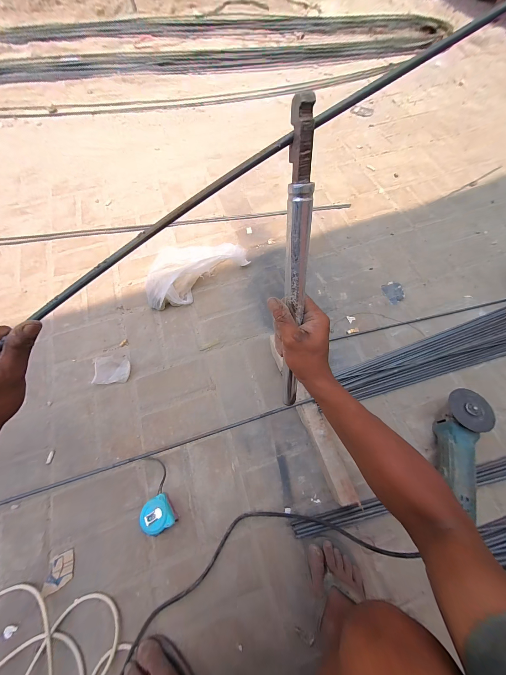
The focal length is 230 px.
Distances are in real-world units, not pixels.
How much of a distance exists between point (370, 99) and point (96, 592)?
2207 mm

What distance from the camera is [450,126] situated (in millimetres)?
1165

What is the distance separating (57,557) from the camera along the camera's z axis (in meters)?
0.50

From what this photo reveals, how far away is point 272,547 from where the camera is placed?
1.652ft

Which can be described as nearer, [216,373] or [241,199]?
[216,373]

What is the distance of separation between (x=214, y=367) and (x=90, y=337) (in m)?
0.40

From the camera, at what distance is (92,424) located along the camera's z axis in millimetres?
614

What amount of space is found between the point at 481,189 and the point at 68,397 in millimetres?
1668

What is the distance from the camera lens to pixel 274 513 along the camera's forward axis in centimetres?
52.3

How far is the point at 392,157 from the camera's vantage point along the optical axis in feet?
3.44

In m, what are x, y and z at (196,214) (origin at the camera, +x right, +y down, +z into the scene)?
(-0.218, -0.473, 0.895)

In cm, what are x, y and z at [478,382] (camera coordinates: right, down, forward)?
(62.9, 12.6, 64.8)

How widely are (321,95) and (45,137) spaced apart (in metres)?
1.44

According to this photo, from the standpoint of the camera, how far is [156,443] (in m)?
0.59

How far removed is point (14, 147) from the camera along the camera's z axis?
1069mm

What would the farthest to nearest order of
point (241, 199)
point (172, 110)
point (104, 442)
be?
point (172, 110), point (241, 199), point (104, 442)

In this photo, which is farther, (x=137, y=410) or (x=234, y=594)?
(x=137, y=410)

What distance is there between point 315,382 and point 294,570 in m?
0.46

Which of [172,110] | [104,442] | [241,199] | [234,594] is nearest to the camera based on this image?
[234,594]

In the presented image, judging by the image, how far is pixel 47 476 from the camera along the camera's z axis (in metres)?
0.57

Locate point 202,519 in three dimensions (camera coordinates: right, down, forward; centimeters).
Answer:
(-11.4, 41.0, 52.3)

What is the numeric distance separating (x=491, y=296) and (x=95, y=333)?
127.2cm

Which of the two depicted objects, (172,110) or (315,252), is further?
(172,110)
